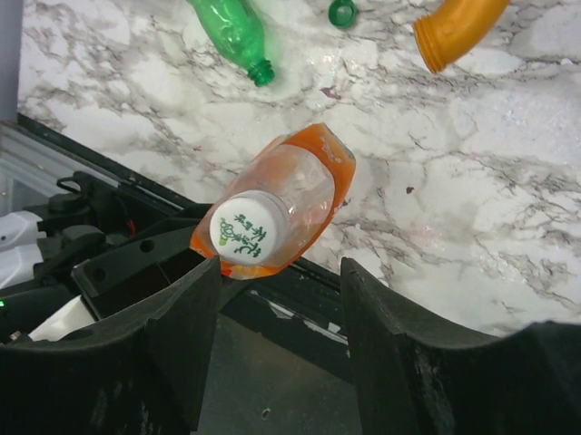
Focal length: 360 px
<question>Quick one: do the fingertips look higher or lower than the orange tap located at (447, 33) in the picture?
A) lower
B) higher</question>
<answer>A) lower</answer>
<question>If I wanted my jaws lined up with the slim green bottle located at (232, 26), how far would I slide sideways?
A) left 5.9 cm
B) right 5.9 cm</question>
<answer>A) left 5.9 cm</answer>
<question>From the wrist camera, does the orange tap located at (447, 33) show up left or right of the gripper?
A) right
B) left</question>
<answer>A) right</answer>
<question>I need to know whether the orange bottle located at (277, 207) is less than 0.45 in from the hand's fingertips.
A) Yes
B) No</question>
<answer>B) No</answer>
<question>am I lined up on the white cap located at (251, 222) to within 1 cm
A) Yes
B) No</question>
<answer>B) No</answer>
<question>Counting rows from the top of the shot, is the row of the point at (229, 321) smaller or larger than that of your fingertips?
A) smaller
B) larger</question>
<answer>B) larger</answer>
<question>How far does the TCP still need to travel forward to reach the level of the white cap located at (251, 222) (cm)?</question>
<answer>0.9 cm</answer>
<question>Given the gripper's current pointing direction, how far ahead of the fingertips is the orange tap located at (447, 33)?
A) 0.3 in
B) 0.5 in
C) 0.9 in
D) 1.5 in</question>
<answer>D) 1.5 in</answer>
